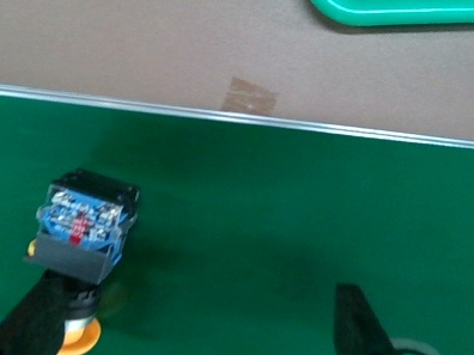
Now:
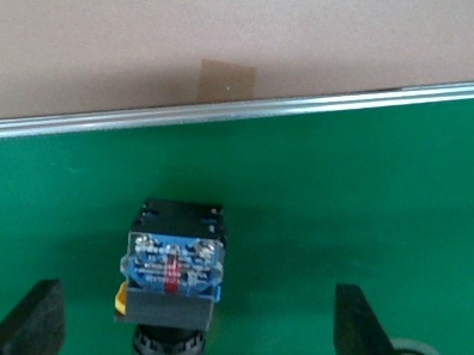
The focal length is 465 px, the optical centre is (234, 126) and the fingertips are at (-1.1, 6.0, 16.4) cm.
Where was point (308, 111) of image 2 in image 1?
[295, 128]
